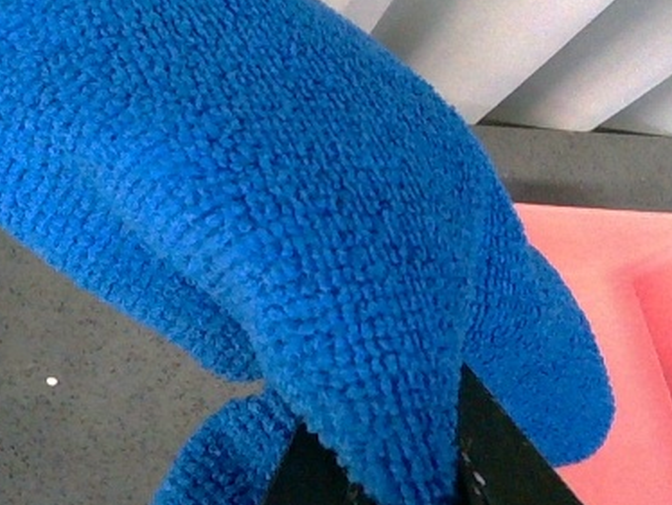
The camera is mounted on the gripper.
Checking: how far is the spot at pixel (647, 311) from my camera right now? 65.5 centimeters
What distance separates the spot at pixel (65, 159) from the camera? 9.4 centimeters
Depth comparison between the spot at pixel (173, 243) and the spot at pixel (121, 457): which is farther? The spot at pixel (121, 457)
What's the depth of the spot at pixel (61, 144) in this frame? 9.3 centimeters
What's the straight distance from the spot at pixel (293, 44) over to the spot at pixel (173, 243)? 3.7 centimeters
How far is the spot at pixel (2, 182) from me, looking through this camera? 9.8 centimeters
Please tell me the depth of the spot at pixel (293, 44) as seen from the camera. 10.4 centimeters
